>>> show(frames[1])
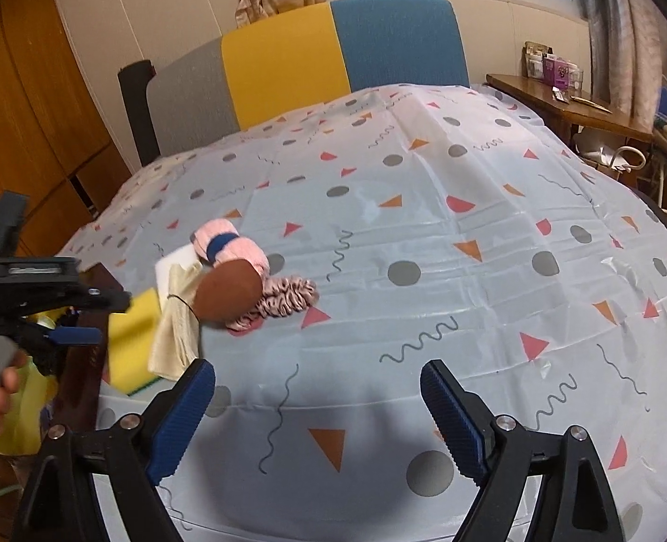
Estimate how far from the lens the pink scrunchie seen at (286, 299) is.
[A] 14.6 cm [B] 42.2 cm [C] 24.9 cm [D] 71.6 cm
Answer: C
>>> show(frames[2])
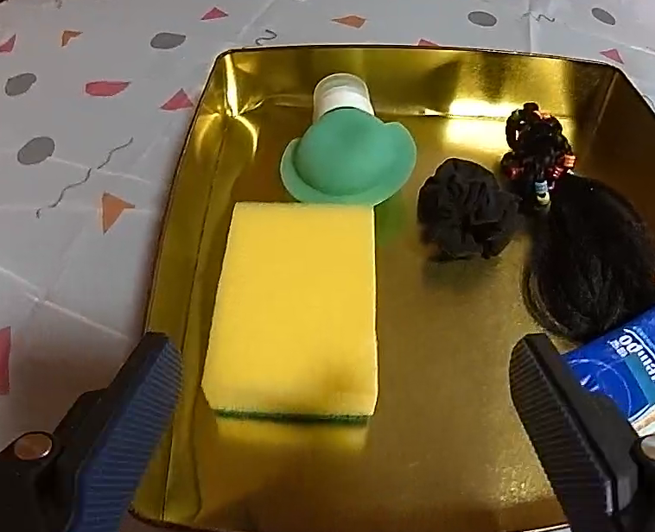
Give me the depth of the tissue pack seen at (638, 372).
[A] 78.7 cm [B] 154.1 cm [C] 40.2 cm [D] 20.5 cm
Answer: D
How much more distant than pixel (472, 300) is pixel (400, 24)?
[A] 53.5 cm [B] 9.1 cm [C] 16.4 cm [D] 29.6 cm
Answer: C
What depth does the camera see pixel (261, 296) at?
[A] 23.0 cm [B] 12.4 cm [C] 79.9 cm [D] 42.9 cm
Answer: A
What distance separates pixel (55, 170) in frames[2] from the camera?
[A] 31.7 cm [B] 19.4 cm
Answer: A
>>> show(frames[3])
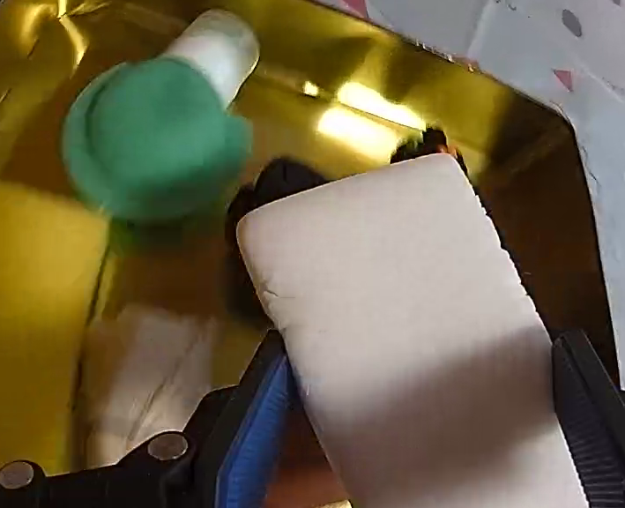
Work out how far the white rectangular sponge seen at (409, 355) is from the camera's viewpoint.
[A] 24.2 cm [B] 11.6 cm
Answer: B
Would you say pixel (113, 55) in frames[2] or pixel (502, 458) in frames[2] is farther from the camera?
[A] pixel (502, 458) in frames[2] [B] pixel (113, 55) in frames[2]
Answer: B
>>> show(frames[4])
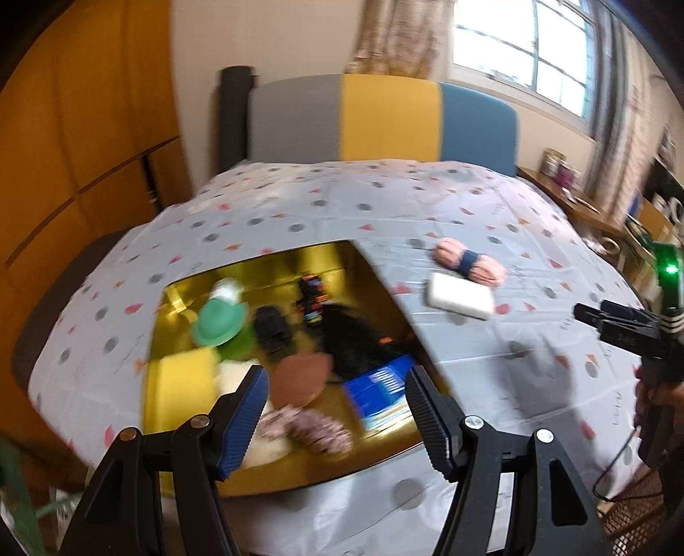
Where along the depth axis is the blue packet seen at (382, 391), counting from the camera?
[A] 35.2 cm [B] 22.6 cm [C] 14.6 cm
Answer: B
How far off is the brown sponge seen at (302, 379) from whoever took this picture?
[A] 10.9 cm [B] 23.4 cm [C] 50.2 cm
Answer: B
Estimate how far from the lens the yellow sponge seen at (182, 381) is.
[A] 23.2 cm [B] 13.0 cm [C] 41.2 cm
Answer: A
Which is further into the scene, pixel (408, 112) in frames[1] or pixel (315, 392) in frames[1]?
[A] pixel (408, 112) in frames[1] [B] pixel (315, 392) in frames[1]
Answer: A
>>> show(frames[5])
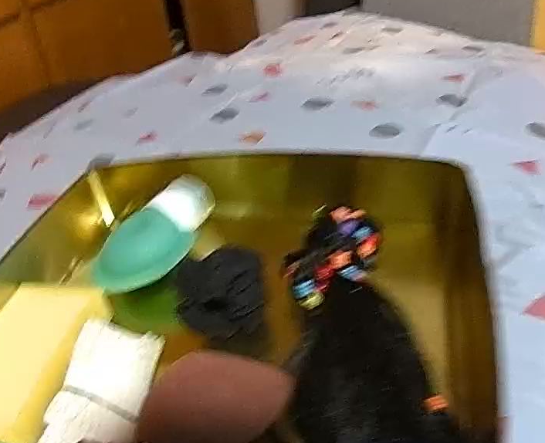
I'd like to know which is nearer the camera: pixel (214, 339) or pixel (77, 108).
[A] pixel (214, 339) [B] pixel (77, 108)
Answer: A
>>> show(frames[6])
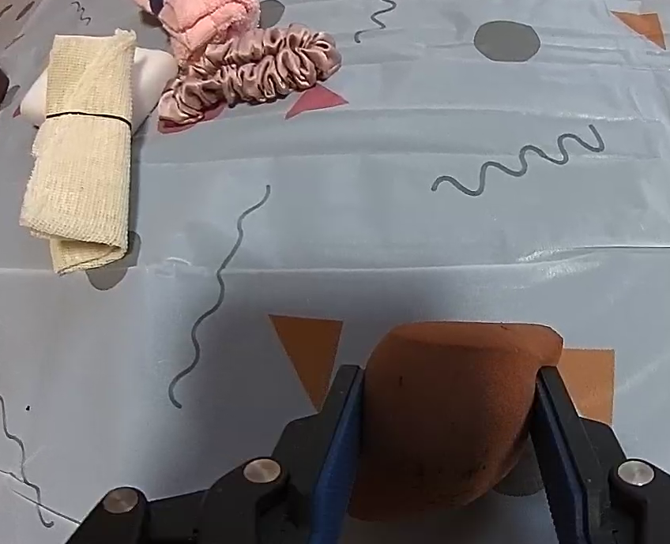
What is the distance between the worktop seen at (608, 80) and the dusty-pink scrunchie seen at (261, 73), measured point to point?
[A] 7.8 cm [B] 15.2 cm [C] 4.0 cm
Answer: B
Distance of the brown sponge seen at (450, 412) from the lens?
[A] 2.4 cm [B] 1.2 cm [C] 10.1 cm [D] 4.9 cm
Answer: C
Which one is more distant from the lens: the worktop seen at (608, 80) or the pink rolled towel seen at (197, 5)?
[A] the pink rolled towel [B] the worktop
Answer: A
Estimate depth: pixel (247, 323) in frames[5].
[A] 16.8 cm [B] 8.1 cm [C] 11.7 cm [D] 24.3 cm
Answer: D
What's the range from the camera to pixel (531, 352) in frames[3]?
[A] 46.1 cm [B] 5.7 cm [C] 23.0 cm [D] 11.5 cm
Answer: D
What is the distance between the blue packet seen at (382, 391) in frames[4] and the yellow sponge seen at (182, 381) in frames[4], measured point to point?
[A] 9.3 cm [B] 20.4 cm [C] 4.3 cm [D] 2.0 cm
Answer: B
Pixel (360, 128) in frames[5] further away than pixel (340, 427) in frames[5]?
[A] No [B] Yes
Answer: B
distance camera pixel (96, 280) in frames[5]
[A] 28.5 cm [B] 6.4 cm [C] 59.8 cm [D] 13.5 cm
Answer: A
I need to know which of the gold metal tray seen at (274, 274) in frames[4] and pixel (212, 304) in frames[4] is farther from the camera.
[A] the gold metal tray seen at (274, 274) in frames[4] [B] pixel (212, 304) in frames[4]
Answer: A
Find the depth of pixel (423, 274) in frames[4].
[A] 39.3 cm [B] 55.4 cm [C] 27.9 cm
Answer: A
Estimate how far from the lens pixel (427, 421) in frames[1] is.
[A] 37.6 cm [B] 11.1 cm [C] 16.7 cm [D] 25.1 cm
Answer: C
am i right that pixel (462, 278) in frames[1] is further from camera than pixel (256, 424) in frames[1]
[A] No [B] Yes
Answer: B
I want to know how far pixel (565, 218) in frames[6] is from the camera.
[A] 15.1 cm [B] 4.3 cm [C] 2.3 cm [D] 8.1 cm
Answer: A
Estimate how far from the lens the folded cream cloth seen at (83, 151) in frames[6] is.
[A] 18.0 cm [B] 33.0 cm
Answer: A
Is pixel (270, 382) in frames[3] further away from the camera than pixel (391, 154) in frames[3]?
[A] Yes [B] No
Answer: B
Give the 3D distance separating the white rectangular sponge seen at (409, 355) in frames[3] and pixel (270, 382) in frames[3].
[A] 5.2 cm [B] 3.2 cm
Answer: B
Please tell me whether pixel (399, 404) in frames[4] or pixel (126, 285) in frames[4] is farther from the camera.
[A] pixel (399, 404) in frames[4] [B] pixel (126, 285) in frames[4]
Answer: B
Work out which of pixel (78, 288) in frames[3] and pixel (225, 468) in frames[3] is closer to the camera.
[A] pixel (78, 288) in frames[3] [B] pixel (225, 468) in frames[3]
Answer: B
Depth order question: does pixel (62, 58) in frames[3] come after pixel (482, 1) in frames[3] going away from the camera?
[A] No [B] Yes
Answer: A
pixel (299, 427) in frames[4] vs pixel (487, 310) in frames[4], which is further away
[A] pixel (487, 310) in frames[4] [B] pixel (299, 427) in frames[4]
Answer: A
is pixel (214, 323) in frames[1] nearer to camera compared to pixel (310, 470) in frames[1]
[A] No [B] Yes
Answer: A
